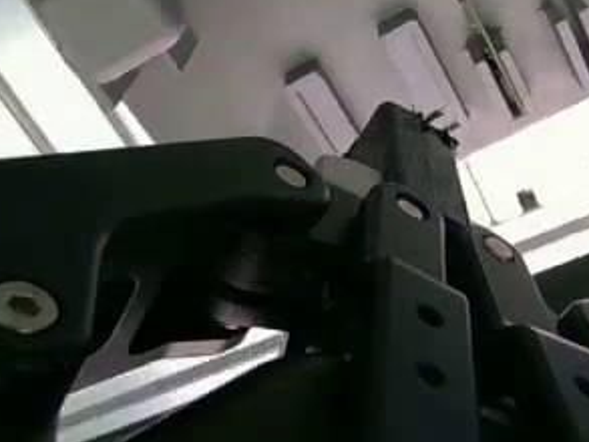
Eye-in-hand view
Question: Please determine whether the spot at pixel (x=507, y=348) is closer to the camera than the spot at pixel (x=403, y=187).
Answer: yep

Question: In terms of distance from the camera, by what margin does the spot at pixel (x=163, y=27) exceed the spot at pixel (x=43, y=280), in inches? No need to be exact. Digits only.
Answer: 5

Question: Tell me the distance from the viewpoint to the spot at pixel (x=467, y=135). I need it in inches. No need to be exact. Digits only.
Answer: 14

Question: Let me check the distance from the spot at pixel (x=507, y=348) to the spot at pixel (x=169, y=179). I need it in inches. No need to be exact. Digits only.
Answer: 2

